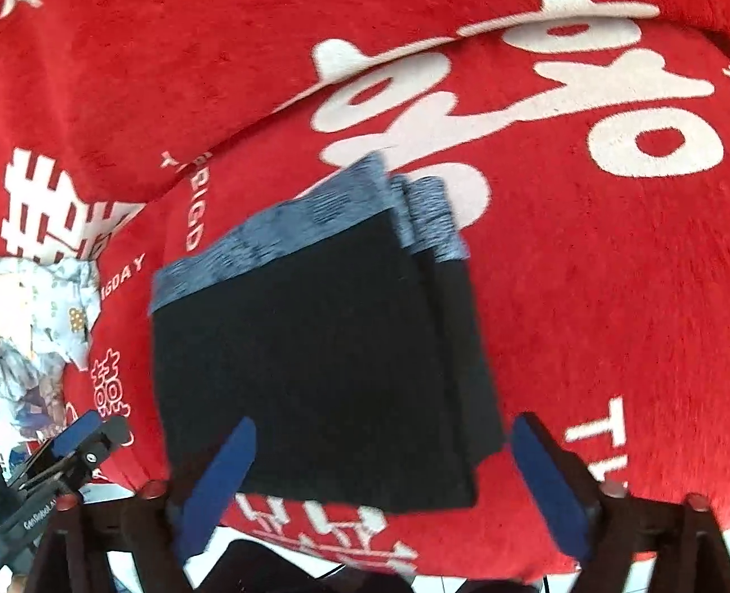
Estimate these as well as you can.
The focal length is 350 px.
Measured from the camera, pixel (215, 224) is 365 mm away.
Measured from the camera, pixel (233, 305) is 229 mm away.
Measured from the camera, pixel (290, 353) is 201 mm away.
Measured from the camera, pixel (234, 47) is 233 mm away.
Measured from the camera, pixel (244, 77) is 265 mm away.
